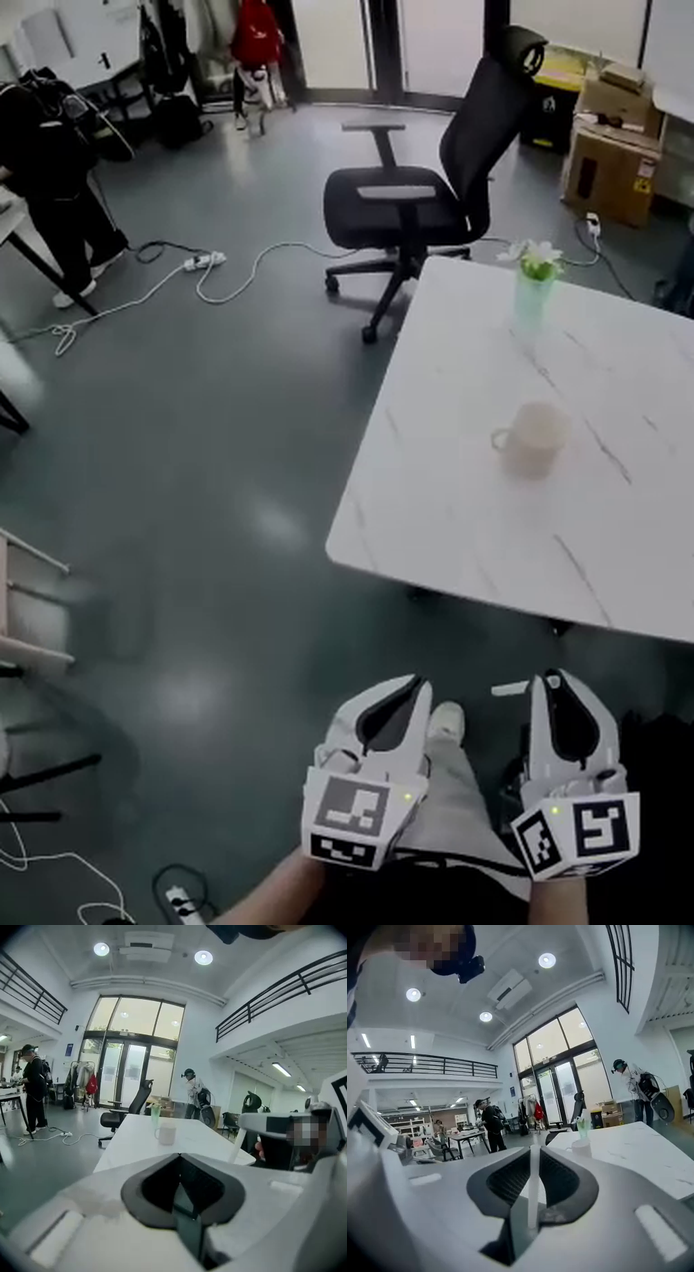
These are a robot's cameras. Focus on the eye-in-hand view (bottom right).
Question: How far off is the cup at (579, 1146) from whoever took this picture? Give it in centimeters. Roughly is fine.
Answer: Close to 37 centimeters.

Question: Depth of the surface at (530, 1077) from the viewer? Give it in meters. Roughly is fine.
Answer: 4.23 meters or so.

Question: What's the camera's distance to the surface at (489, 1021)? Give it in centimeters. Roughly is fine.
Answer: 393 centimeters or so.

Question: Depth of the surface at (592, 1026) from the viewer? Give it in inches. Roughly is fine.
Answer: It's roughly 85 inches from the lens.

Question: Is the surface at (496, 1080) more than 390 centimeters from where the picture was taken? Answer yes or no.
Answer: yes

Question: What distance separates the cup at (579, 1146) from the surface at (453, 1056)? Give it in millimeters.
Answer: My estimate is 4997 millimeters.

